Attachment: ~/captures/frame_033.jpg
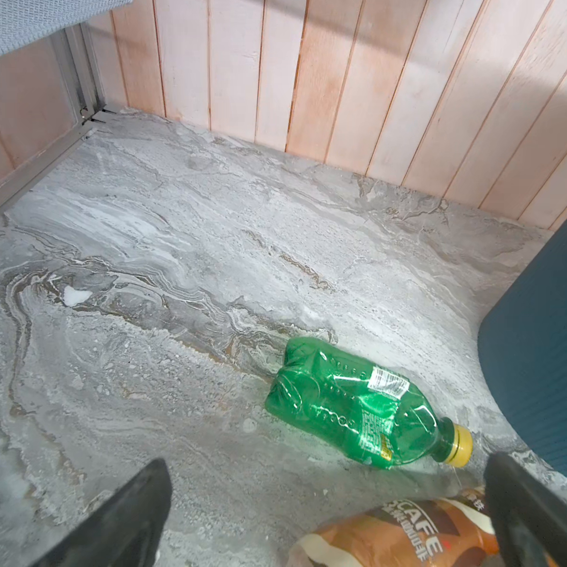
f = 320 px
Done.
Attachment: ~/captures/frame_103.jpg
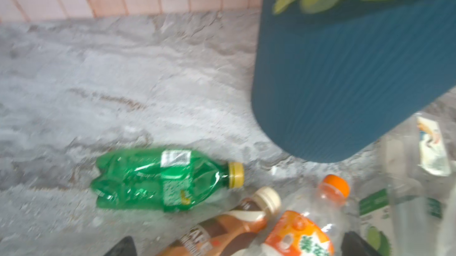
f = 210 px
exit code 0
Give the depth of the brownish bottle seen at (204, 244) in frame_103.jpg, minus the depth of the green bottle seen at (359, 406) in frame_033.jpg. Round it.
-0.05 m
